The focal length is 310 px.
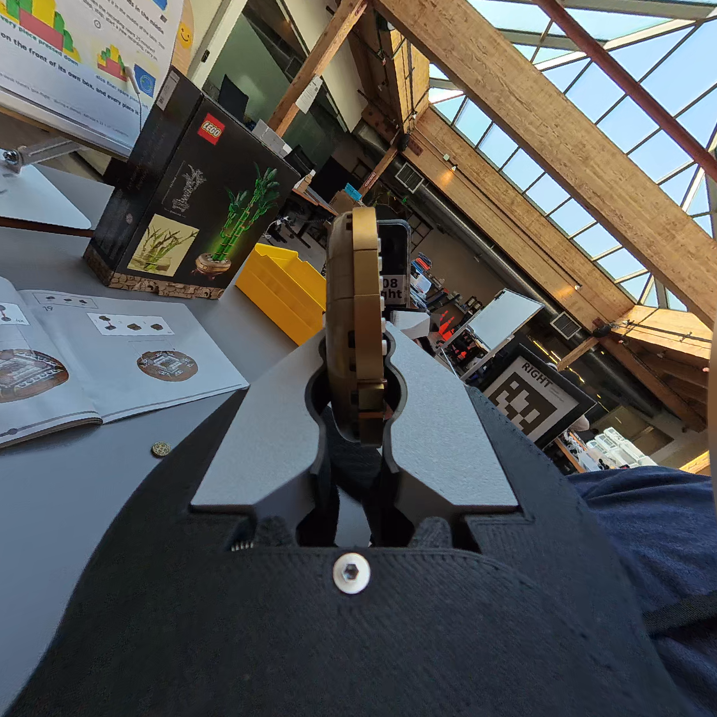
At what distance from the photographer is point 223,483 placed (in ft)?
0.226

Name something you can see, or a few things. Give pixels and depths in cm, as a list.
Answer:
- grey tabletop (47, 507): 22.2 cm
- open white instruction booklet (108, 353): 34.2 cm

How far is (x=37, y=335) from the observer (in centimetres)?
28.7

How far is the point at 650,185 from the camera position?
3563 mm

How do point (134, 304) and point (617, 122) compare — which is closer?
point (134, 304)

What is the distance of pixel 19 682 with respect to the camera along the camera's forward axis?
6.56 inches

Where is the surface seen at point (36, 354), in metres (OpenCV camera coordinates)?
(-0.278, -0.003, 0.273)

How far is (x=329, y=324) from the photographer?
10.3 cm

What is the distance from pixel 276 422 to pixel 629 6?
745.1 centimetres

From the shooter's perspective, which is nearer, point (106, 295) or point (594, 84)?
point (106, 295)

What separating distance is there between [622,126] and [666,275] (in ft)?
9.200

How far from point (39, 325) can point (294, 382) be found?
13.87 inches

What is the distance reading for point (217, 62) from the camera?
4411mm

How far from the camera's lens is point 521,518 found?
2.43 inches

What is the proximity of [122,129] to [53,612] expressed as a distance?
50.7 cm

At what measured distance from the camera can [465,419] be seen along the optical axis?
0.083 meters

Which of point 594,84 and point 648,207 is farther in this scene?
point 594,84

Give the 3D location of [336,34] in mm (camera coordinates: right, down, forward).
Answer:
(-265, -3914, 3767)
